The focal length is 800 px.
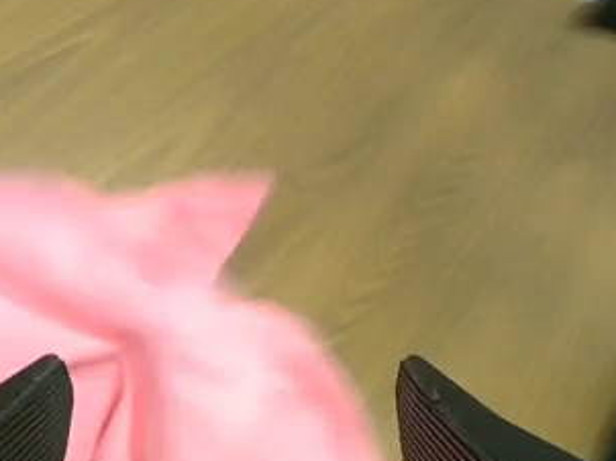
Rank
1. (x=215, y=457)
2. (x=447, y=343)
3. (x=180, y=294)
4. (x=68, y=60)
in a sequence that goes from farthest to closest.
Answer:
(x=447, y=343), (x=68, y=60), (x=180, y=294), (x=215, y=457)

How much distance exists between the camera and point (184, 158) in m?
0.45

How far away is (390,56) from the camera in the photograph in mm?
568

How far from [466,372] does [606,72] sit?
0.34 metres

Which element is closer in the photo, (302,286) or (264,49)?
(302,286)

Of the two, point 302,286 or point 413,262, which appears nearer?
point 302,286

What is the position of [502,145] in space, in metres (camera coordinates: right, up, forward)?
(0.140, 0.061, 0.591)

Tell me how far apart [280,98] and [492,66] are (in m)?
0.20

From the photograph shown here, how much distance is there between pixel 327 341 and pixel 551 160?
0.27 m

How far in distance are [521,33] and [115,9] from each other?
1.135ft

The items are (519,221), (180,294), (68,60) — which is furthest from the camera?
(519,221)

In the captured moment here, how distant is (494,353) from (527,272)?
0.07 metres

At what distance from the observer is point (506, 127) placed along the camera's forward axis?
1.978 feet

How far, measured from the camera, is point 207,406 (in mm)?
316

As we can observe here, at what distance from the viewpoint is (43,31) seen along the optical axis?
0.43m

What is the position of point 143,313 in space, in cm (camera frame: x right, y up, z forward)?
(-7.0, -3.5, 33.5)

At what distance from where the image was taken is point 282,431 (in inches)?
12.77

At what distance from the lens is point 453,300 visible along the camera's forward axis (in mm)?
506

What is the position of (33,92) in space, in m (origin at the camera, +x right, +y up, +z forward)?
(-0.143, 0.072, 0.413)

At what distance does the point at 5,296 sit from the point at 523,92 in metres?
0.45

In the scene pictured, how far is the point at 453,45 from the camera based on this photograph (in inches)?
23.92

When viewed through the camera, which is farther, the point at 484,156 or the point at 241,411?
the point at 484,156

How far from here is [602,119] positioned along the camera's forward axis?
2.200ft
